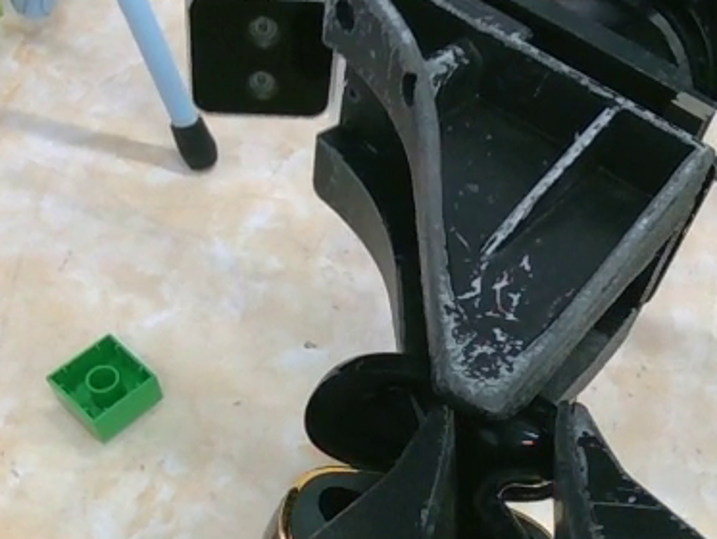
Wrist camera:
Question: Please compare the point at 637,287 and the point at 306,131 and say which is nearer to the camera.
Answer: the point at 637,287

Question: distance from the point at 2,145 to the point at 637,287? Round it.
Answer: 16 inches

Question: Tell me if the point at 391,176 is nearer to the camera than 19 inches. Return a boolean.
Answer: true

Question: How far apart, point to point, are the point at 306,131 and the point at 714,164? Round it.
Answer: 14 inches

Question: Please determine how far apart the point at 220,270 and the point at 391,176 are. Round it.
Answer: 9 inches

Question: Tell me which of the point at 220,270 and the point at 441,102 is more distant from the lens.
Answer: the point at 220,270

Question: How far into the scene is the point at 2,145, counting from the camera? Round it.
Answer: 19 inches

Question: Depth of the point at 714,164 from the viewer? Round it.
Answer: 7 inches

